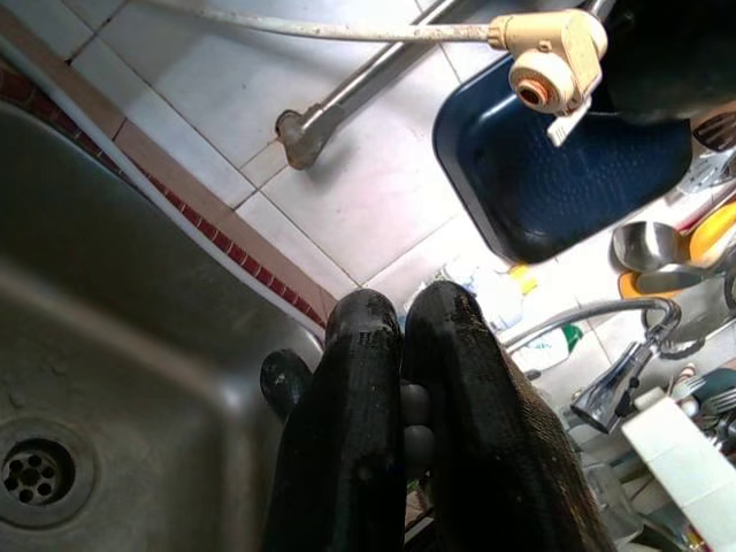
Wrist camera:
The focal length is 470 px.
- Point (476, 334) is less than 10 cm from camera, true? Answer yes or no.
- yes
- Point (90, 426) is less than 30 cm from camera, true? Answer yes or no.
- no
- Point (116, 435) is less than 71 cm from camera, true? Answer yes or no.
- yes
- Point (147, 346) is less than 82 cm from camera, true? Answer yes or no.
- yes
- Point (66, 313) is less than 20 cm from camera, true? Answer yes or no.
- no
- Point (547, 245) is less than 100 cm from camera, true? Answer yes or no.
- yes
